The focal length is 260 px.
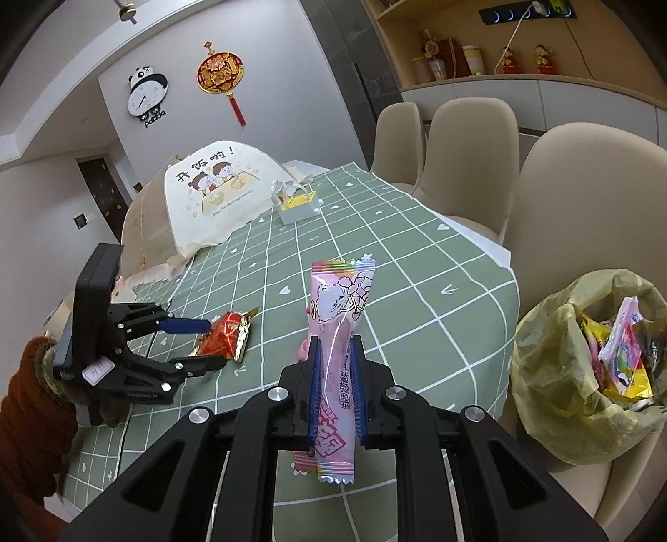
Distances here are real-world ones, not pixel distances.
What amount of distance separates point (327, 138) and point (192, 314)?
2.017m

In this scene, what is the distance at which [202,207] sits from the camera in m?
0.526

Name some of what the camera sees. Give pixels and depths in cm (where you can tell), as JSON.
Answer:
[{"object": "yellow trash bag", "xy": [555, 375]}, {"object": "pink candy wrapper", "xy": [338, 358], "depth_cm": 11.1}]

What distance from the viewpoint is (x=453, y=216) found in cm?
94.0

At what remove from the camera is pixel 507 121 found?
1.688 feet

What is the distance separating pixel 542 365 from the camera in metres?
0.221

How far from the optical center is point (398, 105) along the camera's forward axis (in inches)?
42.84

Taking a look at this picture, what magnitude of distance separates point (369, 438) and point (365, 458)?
0.088 meters

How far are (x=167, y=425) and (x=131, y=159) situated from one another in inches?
90.26

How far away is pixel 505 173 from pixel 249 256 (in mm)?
738

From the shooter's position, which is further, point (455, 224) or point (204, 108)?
point (204, 108)

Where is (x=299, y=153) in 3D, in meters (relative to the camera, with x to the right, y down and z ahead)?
(-0.286, -1.048, 1.931)

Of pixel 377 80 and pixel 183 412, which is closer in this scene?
pixel 183 412

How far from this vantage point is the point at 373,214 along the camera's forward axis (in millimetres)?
361

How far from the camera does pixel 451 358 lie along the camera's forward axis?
0.158 m

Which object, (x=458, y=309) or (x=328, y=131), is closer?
(x=458, y=309)

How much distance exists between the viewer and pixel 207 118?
1.540 meters

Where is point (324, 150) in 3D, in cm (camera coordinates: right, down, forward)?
(-7.4, -108.8, 197.3)
